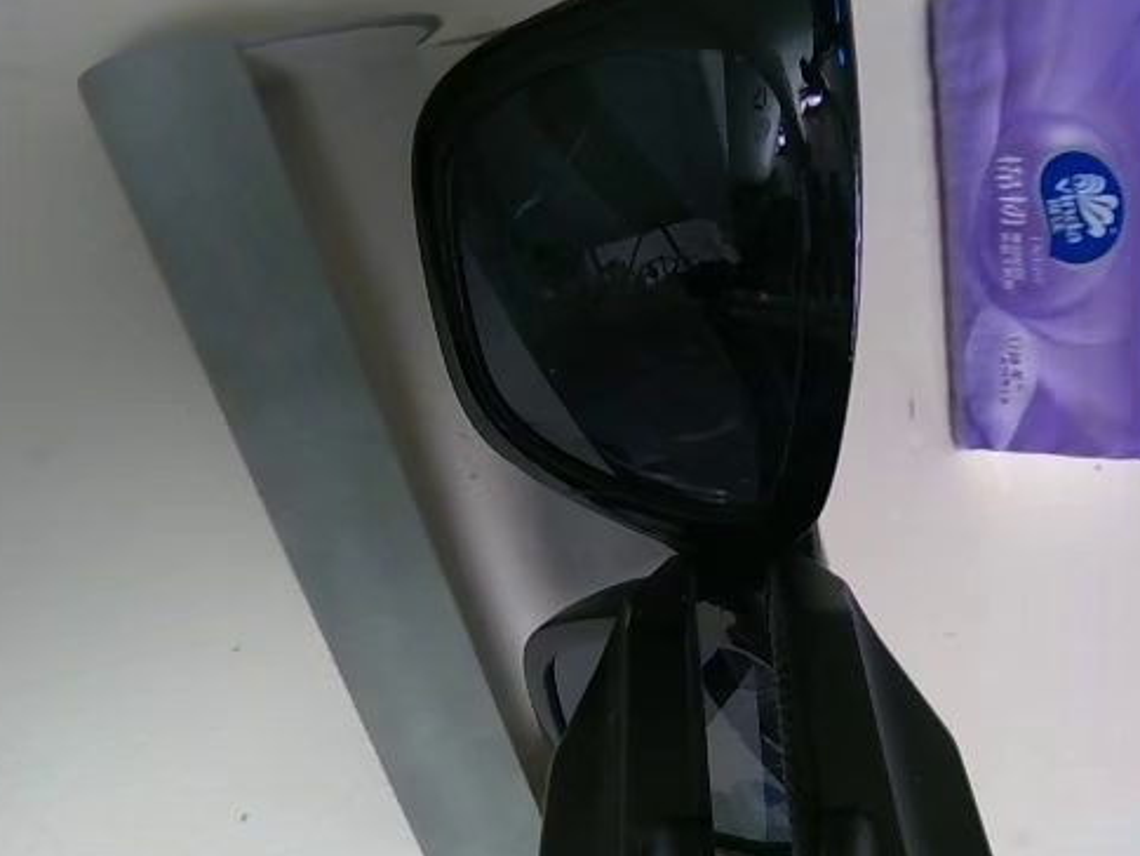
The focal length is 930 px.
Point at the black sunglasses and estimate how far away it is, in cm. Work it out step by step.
Position in the image: (645, 255)
Edge pixels: (424, 265), (856, 265)
Span in pixels = 856 - 424 = 432 px
True span: about 5.7 cm
Depth = focal length * true span / span in pixels = 930 * 5.7 / 432 = 12.3 cm
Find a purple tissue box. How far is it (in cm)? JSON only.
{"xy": [1127, 212], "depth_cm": 20.5}
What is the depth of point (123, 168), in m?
0.148
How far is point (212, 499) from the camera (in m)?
0.170
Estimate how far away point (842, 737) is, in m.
0.091
